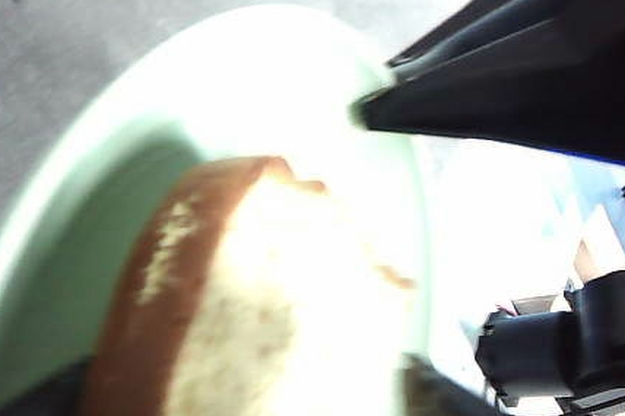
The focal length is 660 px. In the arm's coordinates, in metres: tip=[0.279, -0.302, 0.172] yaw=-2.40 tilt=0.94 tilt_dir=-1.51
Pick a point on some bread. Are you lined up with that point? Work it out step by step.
Bread: pixel (232, 403)
Going straight down, the gripper lands at: (248, 377)
Gap right in the picture ≈ -0.022 m
Gap up in the picture ≈ -0.007 m
Picture right, in the arm's axes = (cos(yaw), sin(yaw)) = (cos(-2.40), sin(-2.40)) = (-0.737, -0.675)
Picture up, in the arm's axes = (-sin(yaw), cos(yaw)) = (0.675, -0.737)
Move = gap right * picture right + gap up * picture up = -0.022 * (-0.737, -0.675) + (-0.007) * (0.675, -0.737) = (0.011, 0.020) m
New position = tip + move = (0.279, -0.302) + (0.011, 0.020) = (0.290, -0.282) m
Length of the move = sqrt(0.011^2 + 0.020^2) = 0.023 m
Lined up (within 0.02 m)? 0.023 >= 0.02, so no
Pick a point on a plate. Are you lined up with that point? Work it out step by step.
Plate: pixel (259, 81)
Going straight down, the gripper lands at: (248, 377)
Gap right in the picture ≈ 0.011 m
Gap up in the picture ≈ 0.078 m
Picture right, in the arm's axes = (cos(yaw), sin(yaw)) = (cos(-2.40), sin(-2.40)) = (-0.737, -0.675)
Picture up, in the arm's axes = (-sin(yaw), cos(yaw)) = (0.675, -0.737)
Move = gap right * picture right + gap up * picture up = 0.011 * (-0.737, -0.675) + 0.078 * (0.675, -0.737) = (0.045, -0.065) m
New position = tip + move = (0.279, -0.302) + (0.045, -0.065) = (0.324, -0.367) m
Length of the move = sqrt(0.045^2 + (-0.065)^2) = 0.079 m
Lined up (within 0.02 m)? 0.079 >= 0.02, so no
